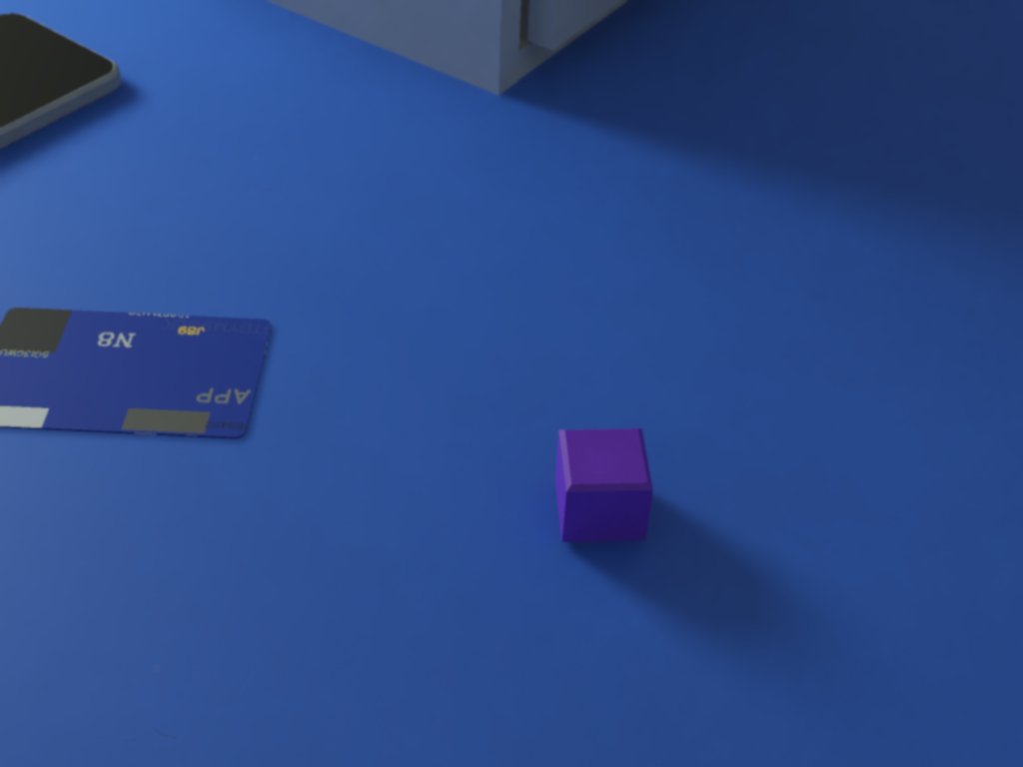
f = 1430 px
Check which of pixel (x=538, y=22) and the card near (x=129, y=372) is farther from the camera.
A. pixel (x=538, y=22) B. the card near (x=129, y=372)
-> A
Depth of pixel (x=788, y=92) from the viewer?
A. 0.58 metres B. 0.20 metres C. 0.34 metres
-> A
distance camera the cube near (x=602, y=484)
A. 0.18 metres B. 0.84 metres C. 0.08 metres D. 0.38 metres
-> D
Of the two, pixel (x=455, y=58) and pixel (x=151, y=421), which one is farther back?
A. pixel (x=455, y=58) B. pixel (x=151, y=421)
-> A
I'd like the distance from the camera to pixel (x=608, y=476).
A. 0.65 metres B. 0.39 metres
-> B
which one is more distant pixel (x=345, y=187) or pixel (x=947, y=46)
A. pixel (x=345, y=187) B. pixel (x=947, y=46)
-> B
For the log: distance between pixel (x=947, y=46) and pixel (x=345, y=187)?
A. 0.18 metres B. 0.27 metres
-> B
